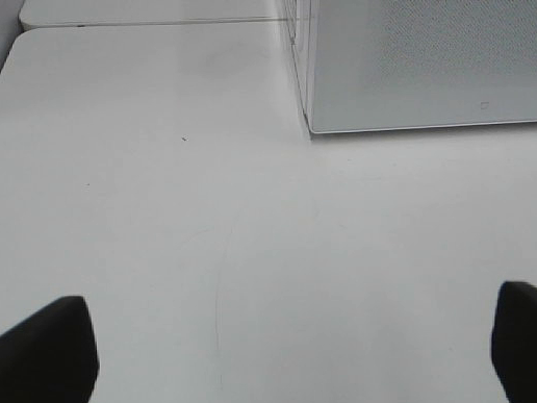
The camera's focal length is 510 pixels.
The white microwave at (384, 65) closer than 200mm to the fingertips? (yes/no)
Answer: No.
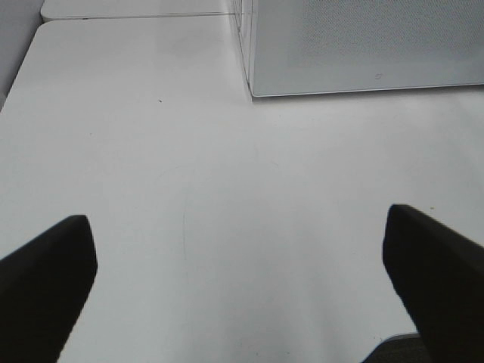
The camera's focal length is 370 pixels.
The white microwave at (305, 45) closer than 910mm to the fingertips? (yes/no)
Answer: Yes.
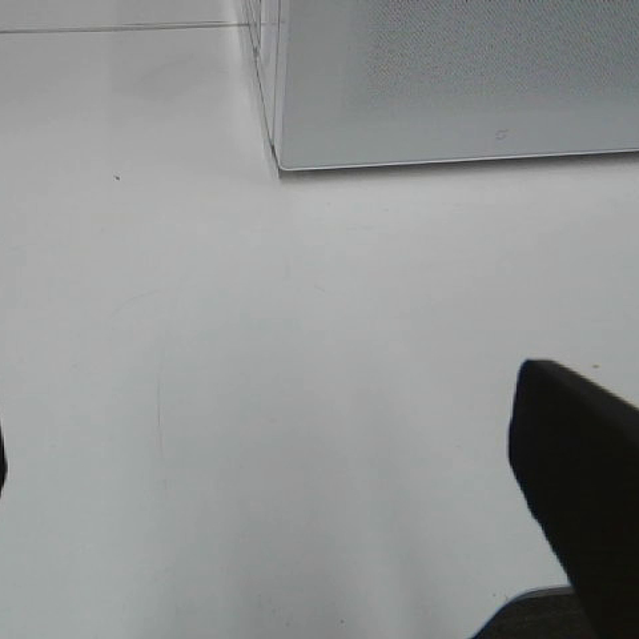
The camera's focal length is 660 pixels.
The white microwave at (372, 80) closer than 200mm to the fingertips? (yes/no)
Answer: No.
